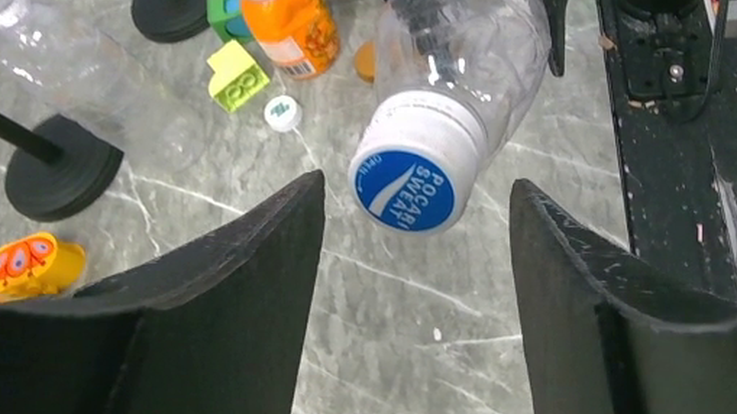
How wide should I open the fingers to get around the yellow-green block at [236, 80], in m?
Answer: About 0.047 m.
Before I do anything, I need to know how wide the cap at [420, 155] is. Answer in m.
Answer: About 0.028 m.
Let me know the depth of the yellow-green block at [236, 80]. Answer in m.
Answer: About 0.498 m.
